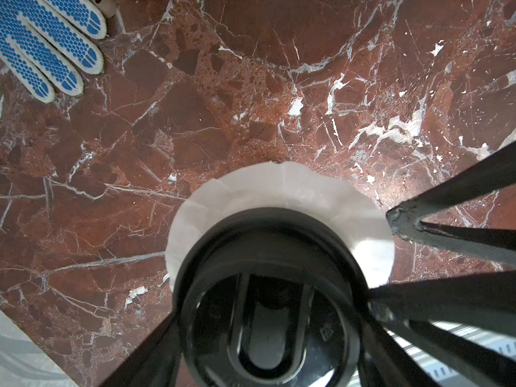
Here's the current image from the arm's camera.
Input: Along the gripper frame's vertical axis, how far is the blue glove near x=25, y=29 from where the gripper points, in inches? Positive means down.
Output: -5.2
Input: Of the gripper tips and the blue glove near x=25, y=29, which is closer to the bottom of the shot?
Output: the gripper tips
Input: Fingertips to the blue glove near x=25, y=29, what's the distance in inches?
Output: 14.4
